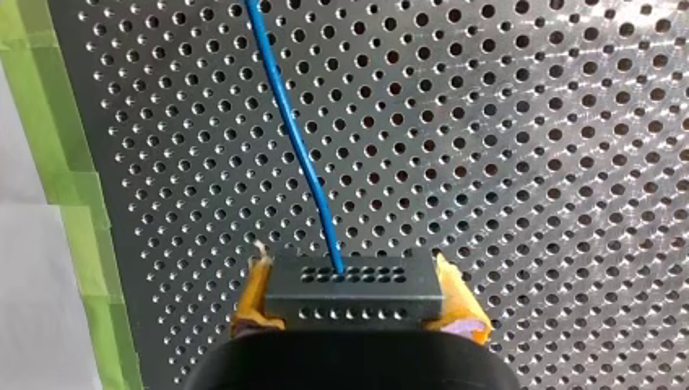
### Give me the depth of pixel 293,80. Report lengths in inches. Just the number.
13.1

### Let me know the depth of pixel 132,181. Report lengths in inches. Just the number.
14.8

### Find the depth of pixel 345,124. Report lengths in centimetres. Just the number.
34.2

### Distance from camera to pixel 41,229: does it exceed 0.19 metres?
yep

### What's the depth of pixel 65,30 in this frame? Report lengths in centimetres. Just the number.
34.5

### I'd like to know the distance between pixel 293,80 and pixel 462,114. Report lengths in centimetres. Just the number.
11.6

